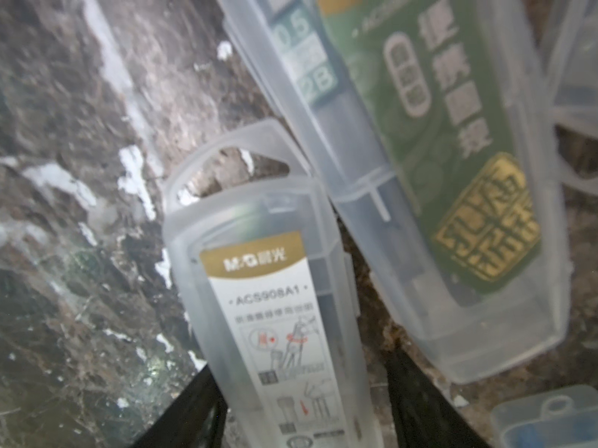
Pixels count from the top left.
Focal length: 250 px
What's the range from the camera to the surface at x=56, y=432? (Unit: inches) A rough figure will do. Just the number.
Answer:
5
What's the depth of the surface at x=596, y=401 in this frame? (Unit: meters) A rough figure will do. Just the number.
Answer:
0.09
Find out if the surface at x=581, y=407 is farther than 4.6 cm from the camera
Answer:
Yes
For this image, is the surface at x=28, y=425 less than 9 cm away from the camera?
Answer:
No
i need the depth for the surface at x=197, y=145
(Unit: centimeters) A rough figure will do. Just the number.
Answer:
7
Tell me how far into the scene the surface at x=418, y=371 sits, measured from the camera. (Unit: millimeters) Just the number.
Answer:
79
